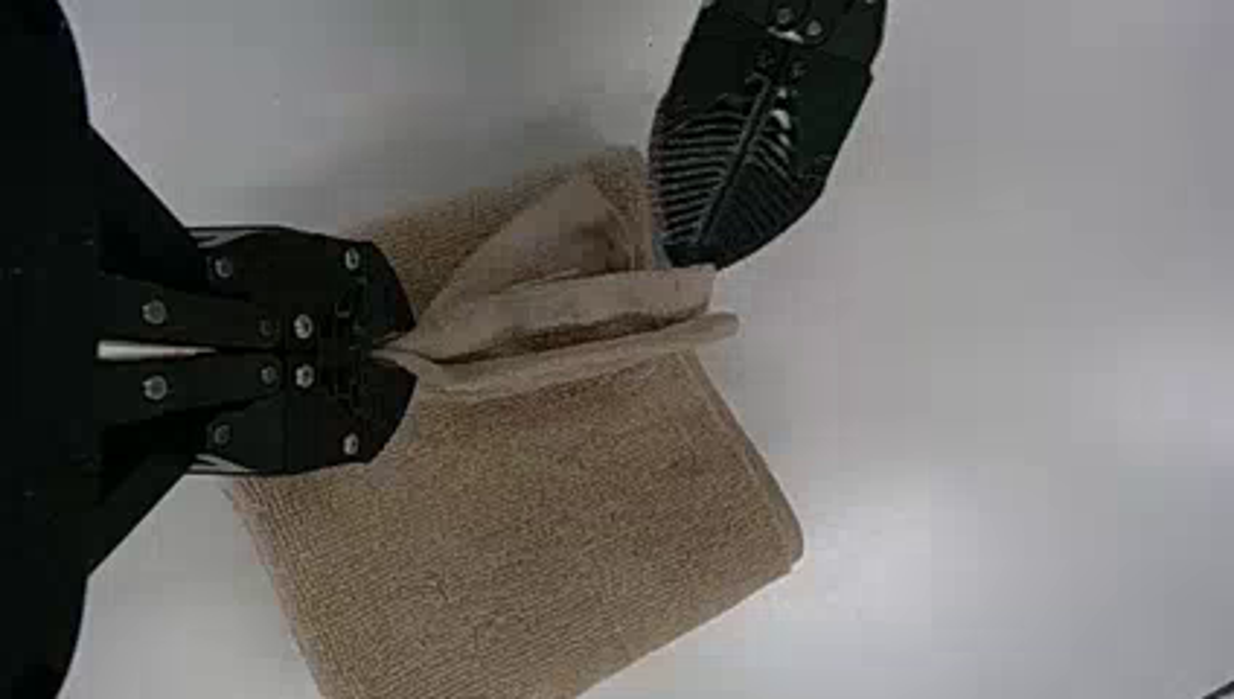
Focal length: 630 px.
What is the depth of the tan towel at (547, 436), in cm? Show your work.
Real span: about 18.5 cm
Edge pixels: (250, 531), (708, 385)
Apparent span = sqrt((708 - 250)^2 + (531 - 385)^2) = 481 px
Distance = focal length * real span / apparent span = 630 * 18.5 / 481 = 24.2 cm
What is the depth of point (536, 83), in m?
0.256
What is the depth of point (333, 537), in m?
0.233
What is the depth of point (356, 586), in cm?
23.2
